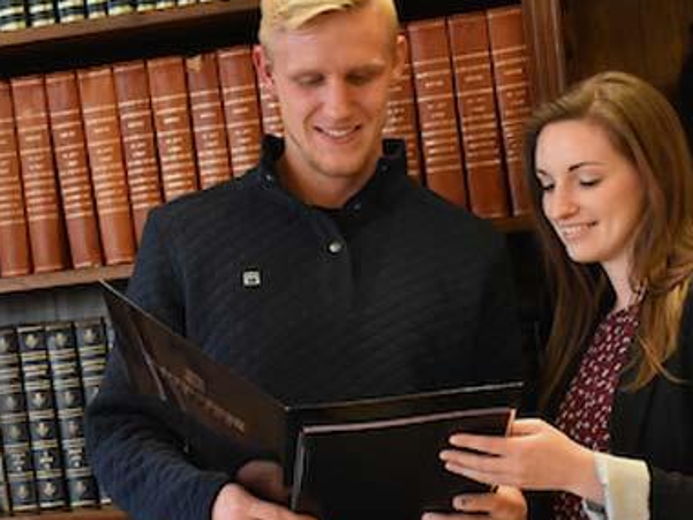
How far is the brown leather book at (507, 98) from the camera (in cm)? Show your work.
Opposite edges: (502, 7), (527, 211)
Actual size ≈ 24.7 cm
Apparent size = sqrt((527 - 502)^2 + (211 - 7)^2) = 206 px
Focal length ≈ 1420 px
Distance from the camera = focal length * actual size / apparent size = 1420 * 24.7 / 206 = 170.3 cm
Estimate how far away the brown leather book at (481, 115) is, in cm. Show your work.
Opposite edges: (465, 15), (492, 217)
Actual size ≈ 24.7 cm
Apparent size = sqrt((492 - 465)^2 + (217 - 15)^2) = 204 px
Distance from the camera = focal length * actual size / apparent size = 1420 * 24.7 / 204 = 171.9 cm
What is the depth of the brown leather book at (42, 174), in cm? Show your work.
Opposite edges: (27, 78), (50, 271)
Actual size ≈ 25.1 cm
Apparent size = sqrt((50 - 27)^2 + (271 - 78)^2) = 194 px
Distance from the camera = focal length * actual size / apparent size = 1420 * 25.1 / 194 = 183.7 cm
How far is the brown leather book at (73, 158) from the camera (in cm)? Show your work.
Opposite edges: (58, 73), (87, 268)
Actual size ≈ 25.2 cm
Apparent size = sqrt((87 - 58)^2 + (268 - 73)^2) = 197 px
Distance from the camera = focal length * actual size / apparent size = 1420 * 25.2 / 197 = 181.6 cm
